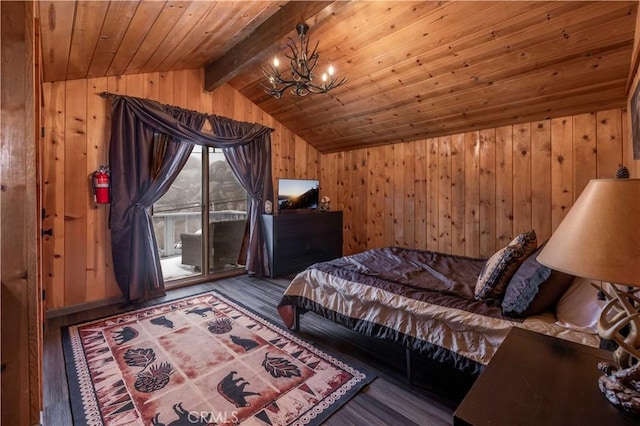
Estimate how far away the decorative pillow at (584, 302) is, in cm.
146.6
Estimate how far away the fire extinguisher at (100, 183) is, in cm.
303.3
